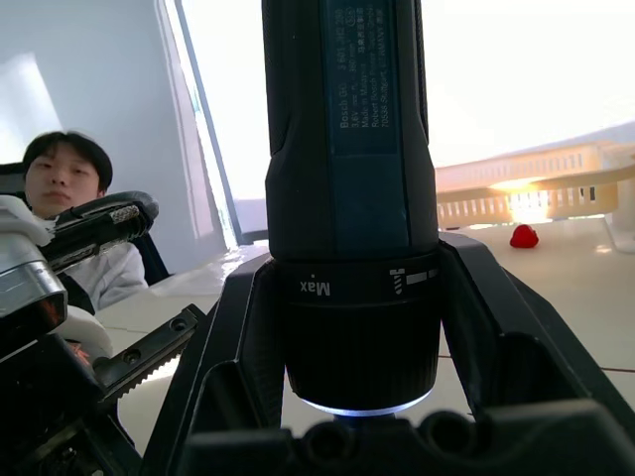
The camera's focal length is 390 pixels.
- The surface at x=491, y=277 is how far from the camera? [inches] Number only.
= 2.7
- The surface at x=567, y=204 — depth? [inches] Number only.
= 17.5
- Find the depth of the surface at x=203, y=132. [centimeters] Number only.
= 111.0
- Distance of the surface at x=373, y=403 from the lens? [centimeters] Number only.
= 8.5
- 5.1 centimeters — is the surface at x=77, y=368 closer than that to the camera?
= No
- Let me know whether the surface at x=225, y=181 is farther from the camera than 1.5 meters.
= No
